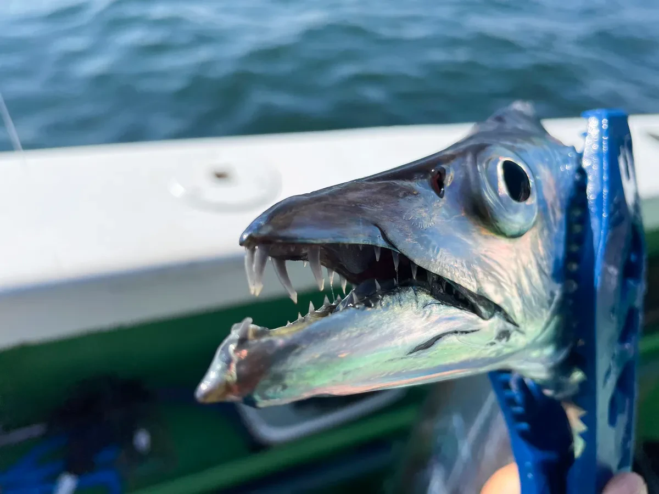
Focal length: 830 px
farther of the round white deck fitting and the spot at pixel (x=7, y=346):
round white deck fitting
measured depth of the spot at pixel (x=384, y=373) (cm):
41.2
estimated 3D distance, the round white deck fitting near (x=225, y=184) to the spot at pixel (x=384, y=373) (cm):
39.2
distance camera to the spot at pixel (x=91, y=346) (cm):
63.4
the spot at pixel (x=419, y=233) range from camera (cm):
42.0
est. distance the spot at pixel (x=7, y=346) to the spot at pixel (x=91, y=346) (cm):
6.0
